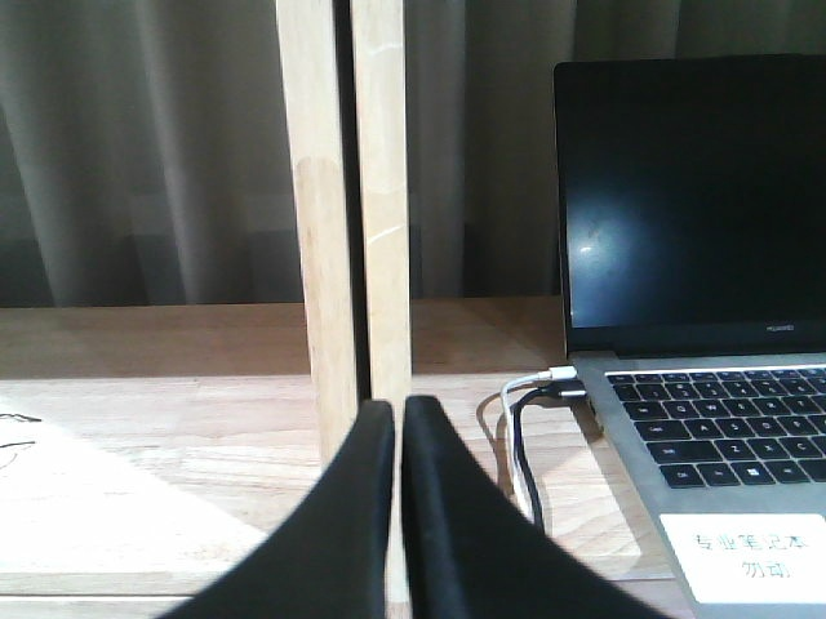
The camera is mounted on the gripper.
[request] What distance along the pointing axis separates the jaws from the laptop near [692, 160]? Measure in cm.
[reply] about 36.6 centimetres
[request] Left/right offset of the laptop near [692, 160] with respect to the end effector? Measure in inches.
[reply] 8.7 inches to the right
